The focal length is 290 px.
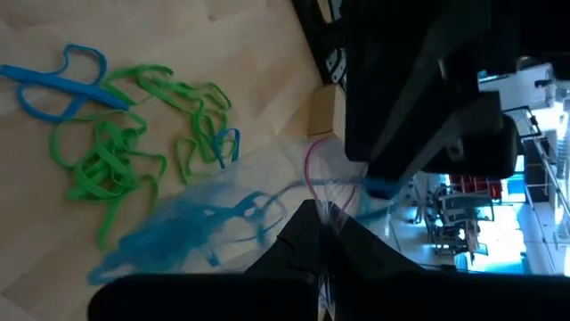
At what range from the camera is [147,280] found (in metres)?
0.036

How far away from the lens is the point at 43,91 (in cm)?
20.0

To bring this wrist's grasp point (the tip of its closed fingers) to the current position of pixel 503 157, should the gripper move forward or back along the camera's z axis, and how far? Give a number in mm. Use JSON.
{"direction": "forward", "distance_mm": 64}

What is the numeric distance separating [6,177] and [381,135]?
22.3 centimetres

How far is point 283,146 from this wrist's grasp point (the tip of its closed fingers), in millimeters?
345

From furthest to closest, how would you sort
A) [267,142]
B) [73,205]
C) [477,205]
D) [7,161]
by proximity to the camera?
[477,205] → [267,142] → [73,205] → [7,161]

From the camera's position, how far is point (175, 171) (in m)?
0.283

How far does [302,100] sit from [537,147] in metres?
4.954

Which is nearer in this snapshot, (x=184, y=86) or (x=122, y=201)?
(x=122, y=201)

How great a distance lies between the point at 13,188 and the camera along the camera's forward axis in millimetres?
181

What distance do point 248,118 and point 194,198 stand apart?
139 mm

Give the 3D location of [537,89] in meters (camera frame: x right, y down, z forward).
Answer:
(3.478, -1.008, 3.985)

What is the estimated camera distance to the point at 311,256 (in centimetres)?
6.4

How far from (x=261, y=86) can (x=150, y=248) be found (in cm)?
26.7

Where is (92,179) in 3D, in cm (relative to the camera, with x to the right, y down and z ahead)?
(-14.4, 1.3, 21.1)

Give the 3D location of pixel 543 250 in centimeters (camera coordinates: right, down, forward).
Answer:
(352.0, 121.1, 393.8)

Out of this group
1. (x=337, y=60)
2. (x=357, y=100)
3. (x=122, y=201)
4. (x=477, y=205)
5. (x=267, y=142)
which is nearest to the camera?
(x=357, y=100)

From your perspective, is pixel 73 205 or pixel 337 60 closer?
pixel 73 205

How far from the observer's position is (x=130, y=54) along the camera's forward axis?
257mm

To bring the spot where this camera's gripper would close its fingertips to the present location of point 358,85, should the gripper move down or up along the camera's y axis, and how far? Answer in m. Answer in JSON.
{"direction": "up", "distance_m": 0.050}

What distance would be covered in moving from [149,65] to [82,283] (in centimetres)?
19.1

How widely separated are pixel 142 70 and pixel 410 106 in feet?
0.804

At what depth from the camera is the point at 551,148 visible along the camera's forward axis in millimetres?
3979

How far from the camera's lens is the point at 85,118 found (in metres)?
0.220

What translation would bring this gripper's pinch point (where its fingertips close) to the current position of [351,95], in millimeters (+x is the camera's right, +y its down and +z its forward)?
(16, -46, 11)

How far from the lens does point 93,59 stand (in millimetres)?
230

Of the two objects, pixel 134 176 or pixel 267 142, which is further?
pixel 267 142
